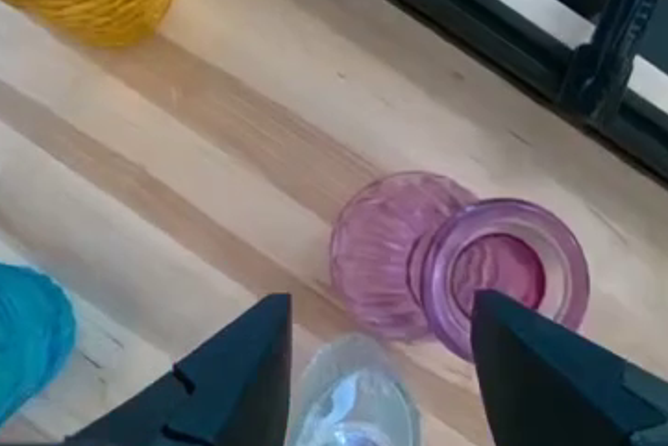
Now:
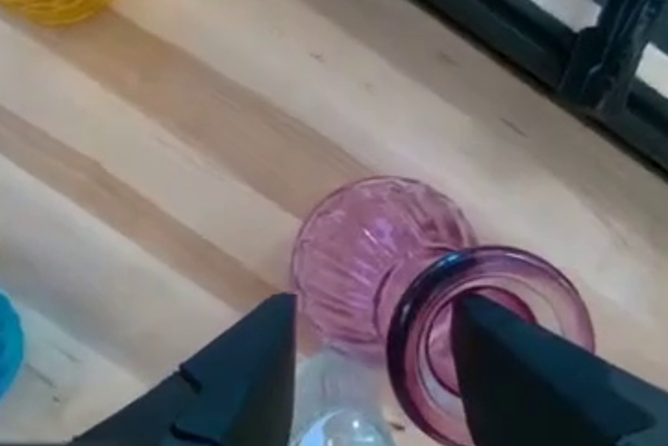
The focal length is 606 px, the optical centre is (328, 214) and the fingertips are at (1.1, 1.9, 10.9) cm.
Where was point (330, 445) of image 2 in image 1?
[357, 398]
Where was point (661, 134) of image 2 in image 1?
[653, 140]
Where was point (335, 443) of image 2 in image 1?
[361, 398]
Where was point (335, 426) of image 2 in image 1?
[362, 383]
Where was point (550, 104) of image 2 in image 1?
[552, 115]
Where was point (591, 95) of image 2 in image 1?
[586, 105]
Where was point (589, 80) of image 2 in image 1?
[583, 92]
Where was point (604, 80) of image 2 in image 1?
[597, 91]
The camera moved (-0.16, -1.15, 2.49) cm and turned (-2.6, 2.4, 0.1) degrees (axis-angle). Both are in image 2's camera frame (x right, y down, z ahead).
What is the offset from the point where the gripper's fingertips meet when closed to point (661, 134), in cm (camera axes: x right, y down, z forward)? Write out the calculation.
Same point in image 1: (653, 140)
Lens distortion: small
Corrected for the turn = (653, 140) rotated by (2.6, -2.4, -0.1) degrees = (623, 113)
Shift in x = 623 - 661 = -38 px
Pixels from centre = 623 - 328 = 295 px
Depth = (focal length * move right - pixels from centre * move ahead) / shift = (606 * (-0.16) - 295 * 2.49) / (-38) = (-96.96 - 734.55) / (-38) = -831.51 / (-38) = 21.9 cm
Right of the camera ~ 12.2 cm
Down from the camera ~ -2.9 cm
Offset = (right, down, depth) - fingertips = (12.2, -2.9, 21.9) - (1.1, 1.9, 10.9) = (11.1, -4.8, 11.0) cm
Between the fingers? no
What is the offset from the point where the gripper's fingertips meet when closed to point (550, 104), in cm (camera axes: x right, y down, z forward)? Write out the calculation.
Same point in image 1: (552, 115)
Lens distortion: small
Corrected for the turn = (552, 115) rotated by (2.6, -2.4, -0.1) degrees = (525, 88)
Shift in x = 525 - 550 = -25 px
Pixels from centre = 525 - 328 = 197 px
Depth = (focal length * move right - pixels from centre * move ahead) / shift = (606 * (-0.16) - 197 * 2.49) / (-25) = (-96.96 - 490.53) / (-25) = -587.49 / (-25) = 23.5 cm
Right of the camera = (x - centre x) * depth / focal length = (550 - 328) * 23.5 / 606 = 8.6 cm
Down from the camera = (y - centre y) * depth / focal length = (104 - 214) * 23.5 / 606 = -4.3 cm
Offset = (right, down, depth) - fingertips = (8.6, -4.3, 23.5) - (1.1, 1.9, 10.9) = (7.5, -6.2, 12.6) cm
Between the fingers? no
